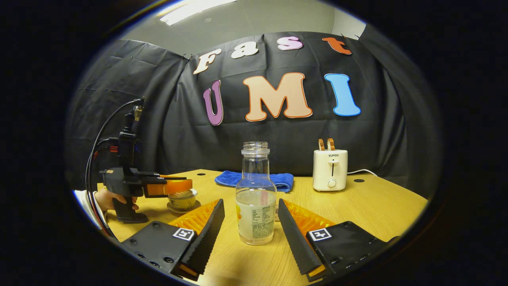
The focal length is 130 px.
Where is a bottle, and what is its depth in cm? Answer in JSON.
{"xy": [255, 199], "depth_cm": 14.2}
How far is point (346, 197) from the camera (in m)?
0.28
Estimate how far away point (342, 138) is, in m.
0.50
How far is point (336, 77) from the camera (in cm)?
47.1
